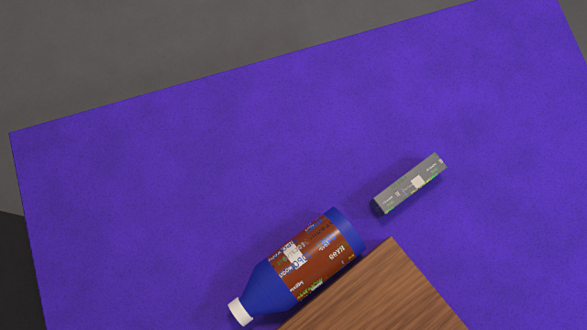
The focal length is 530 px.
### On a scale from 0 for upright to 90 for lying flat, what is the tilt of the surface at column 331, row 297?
90 degrees.

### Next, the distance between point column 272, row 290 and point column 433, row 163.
23.6 cm.

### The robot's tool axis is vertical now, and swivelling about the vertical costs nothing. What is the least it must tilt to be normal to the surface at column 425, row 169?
0 degrees.

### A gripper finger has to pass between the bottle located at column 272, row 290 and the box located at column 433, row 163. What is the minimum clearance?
4.2 cm.

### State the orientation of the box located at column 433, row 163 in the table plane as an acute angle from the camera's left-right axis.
37 degrees.

